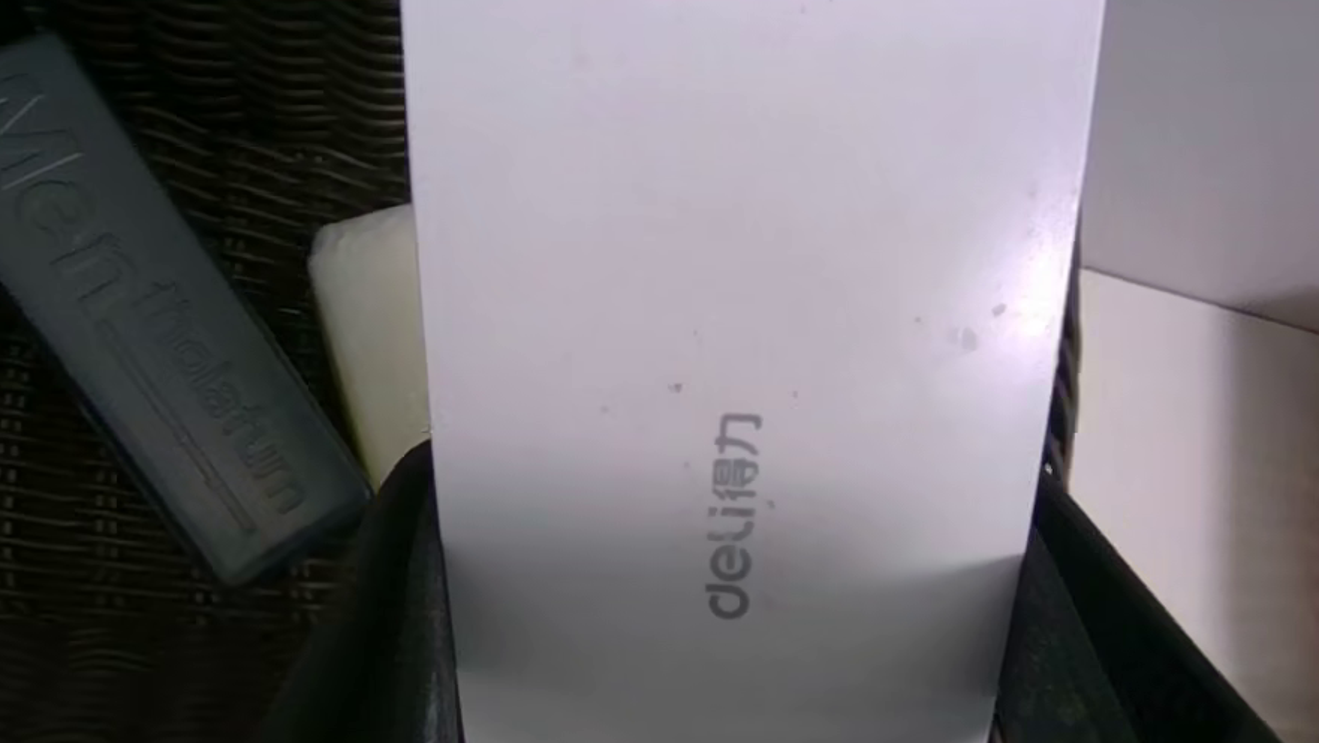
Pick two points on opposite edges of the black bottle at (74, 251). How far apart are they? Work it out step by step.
Real span ~ 3.2 cm
Endpoints: (12, 296), (162, 189)
Span in the image = sqrt((162 - 12)**2 + (296 - 189)**2) = 184 px
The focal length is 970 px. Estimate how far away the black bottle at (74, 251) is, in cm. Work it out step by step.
Distance from the camera = focal length * real span / span in the image = 970 * 3.2 / 184 = 16.9 cm
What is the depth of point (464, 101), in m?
0.08
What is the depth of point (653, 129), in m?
0.08
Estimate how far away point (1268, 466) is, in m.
0.37
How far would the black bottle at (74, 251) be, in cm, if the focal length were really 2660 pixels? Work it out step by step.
Distance from the camera = focal length * real span / span in the image = 2660 * 3.2 / 184 = 46.3 cm
